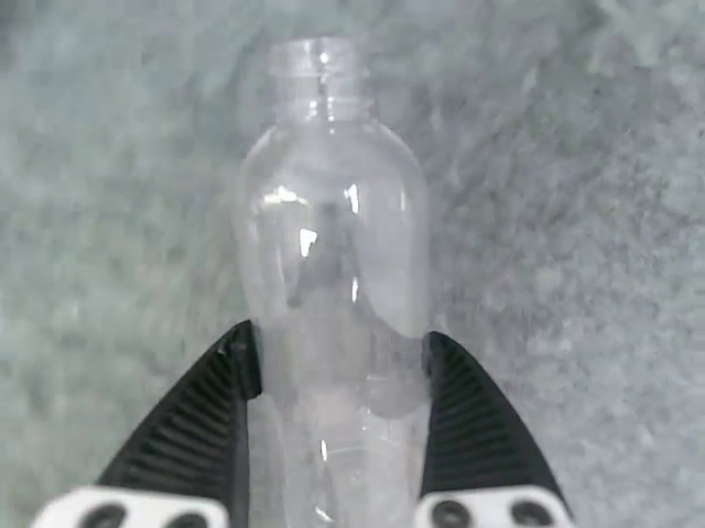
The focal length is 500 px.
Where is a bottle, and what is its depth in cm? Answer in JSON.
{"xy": [332, 209], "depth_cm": 13.7}
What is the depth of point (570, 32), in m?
0.148
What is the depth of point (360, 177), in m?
0.138
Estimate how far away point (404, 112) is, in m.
0.150
